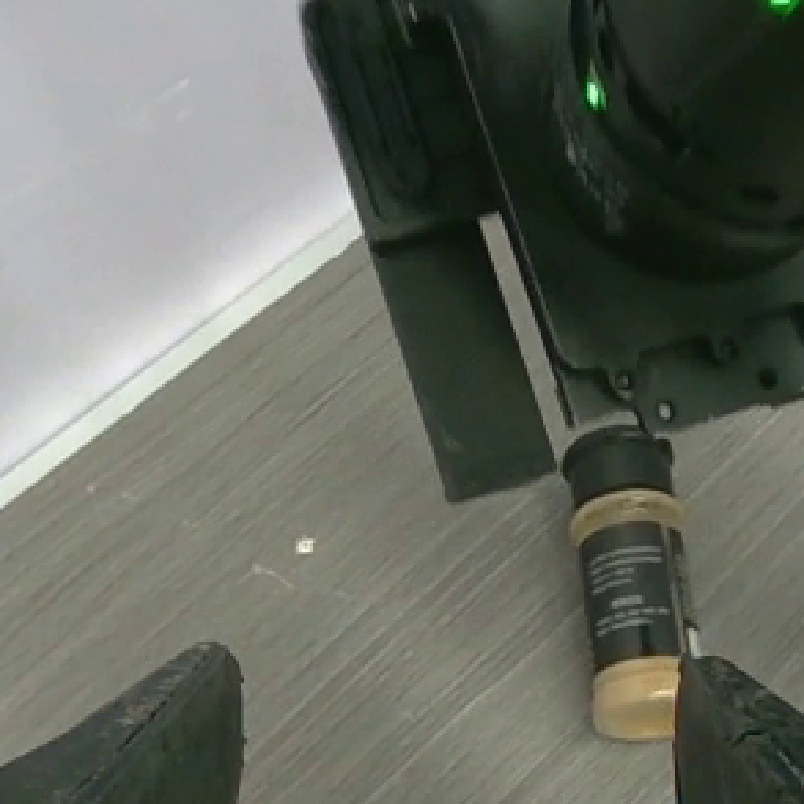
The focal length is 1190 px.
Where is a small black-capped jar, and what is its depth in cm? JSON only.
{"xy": [616, 459], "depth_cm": 41.3}
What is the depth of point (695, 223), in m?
0.182
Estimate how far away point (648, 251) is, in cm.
20.1
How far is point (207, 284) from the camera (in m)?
0.521
